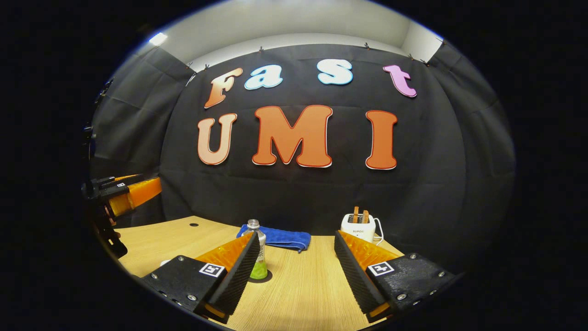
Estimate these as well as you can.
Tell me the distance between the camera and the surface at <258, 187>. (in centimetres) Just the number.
60.8
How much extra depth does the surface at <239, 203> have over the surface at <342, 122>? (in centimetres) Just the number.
8.2
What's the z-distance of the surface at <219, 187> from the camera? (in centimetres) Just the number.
64.1
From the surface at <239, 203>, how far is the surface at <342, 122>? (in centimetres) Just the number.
60.5
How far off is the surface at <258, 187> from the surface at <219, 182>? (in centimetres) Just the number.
21.4
